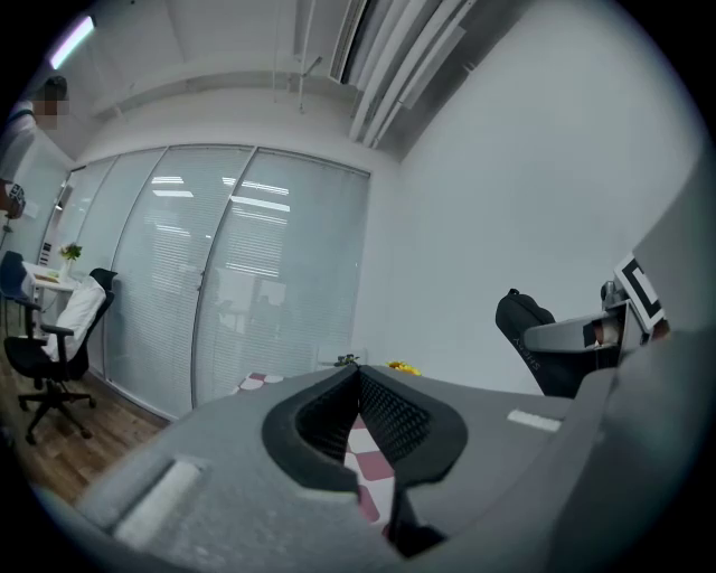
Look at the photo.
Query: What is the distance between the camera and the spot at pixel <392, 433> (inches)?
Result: 2.6 inches
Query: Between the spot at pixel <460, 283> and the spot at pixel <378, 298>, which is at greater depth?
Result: the spot at pixel <378, 298>
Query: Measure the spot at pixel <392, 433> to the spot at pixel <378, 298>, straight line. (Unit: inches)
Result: 46.3 inches
